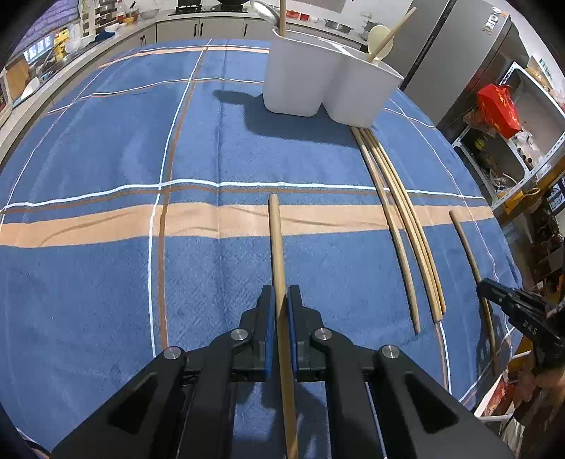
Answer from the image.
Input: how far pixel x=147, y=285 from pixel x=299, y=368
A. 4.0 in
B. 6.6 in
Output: A
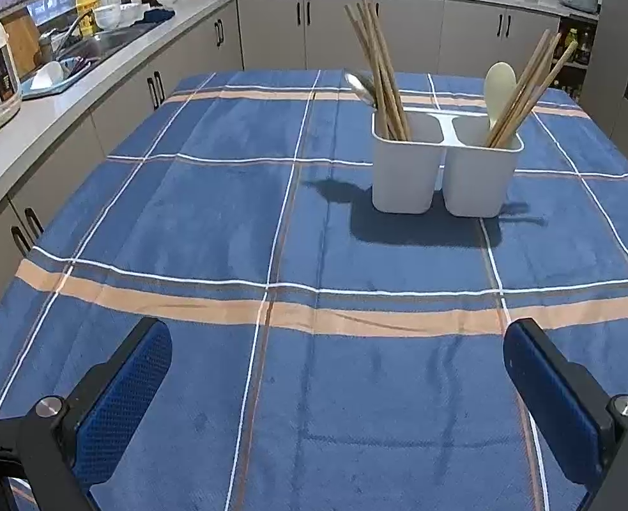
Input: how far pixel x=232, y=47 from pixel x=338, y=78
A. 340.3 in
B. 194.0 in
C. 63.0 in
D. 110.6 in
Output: C
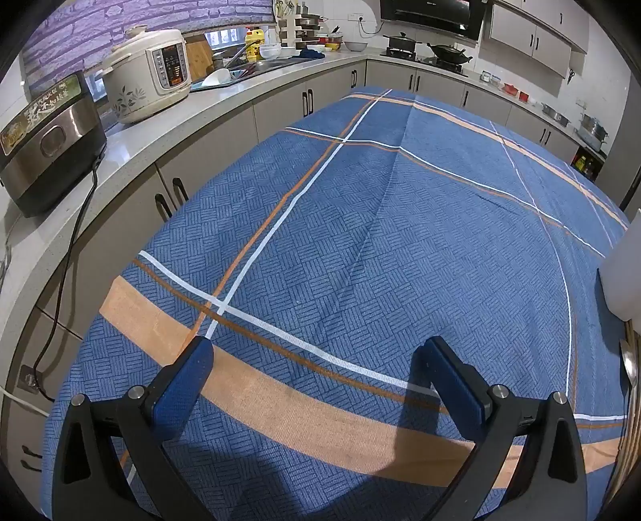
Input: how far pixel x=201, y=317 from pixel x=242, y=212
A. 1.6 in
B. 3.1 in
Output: B
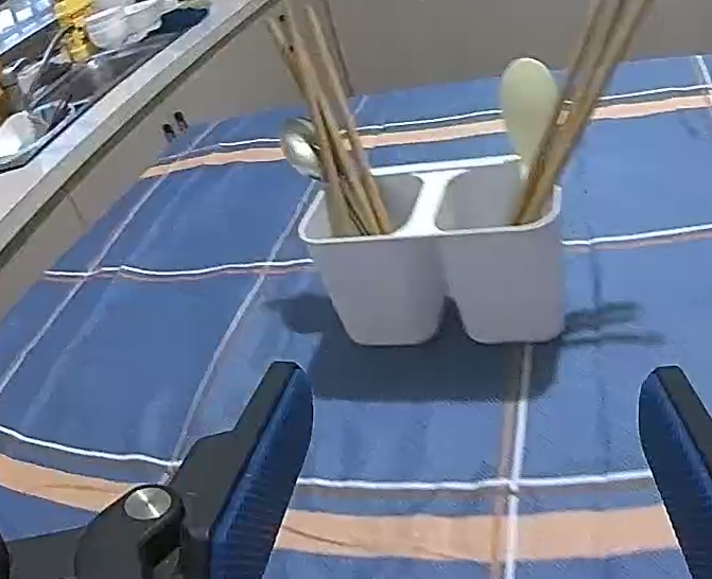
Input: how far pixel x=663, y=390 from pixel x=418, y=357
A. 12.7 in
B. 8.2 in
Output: A
